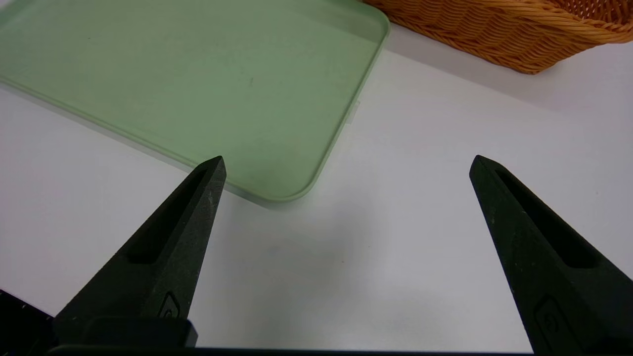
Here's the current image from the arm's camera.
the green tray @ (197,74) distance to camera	33 cm
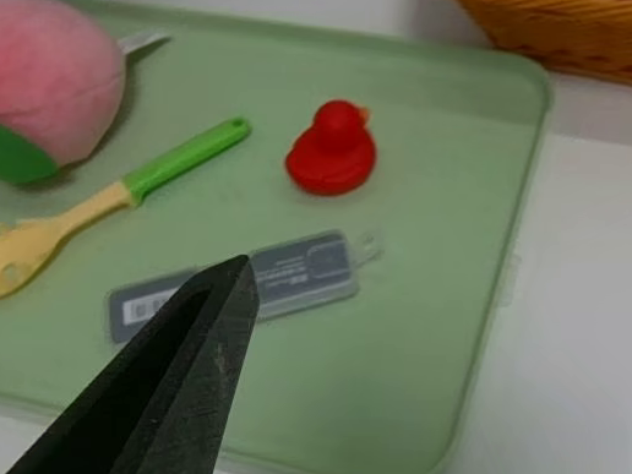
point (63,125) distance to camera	46 cm
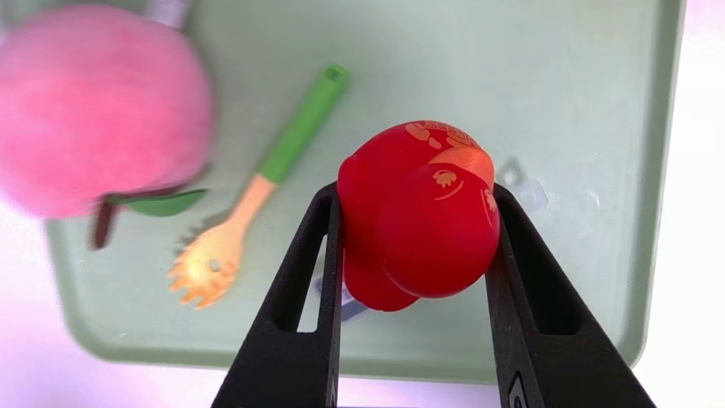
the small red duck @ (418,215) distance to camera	9 cm
